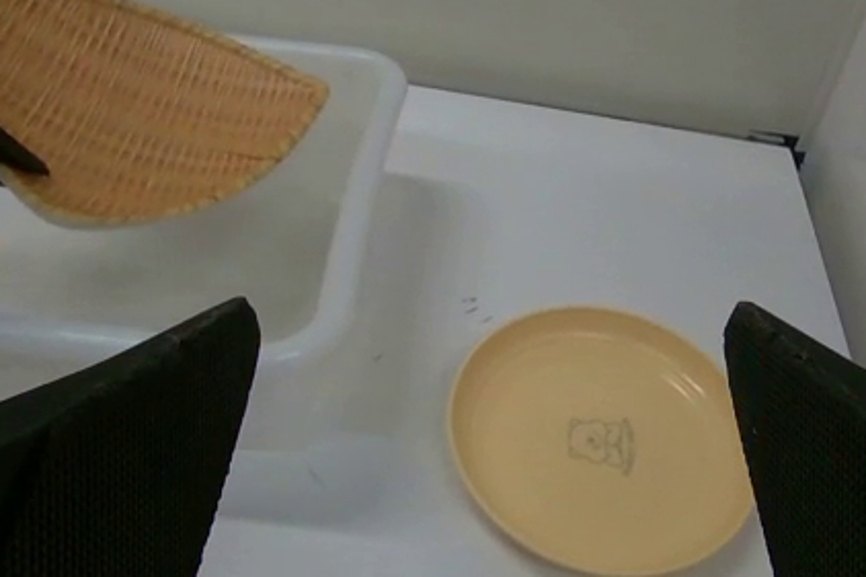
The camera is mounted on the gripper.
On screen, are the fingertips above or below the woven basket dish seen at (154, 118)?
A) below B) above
A
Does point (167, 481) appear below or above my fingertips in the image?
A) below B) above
A
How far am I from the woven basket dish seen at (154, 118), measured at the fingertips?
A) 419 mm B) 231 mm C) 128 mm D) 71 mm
A
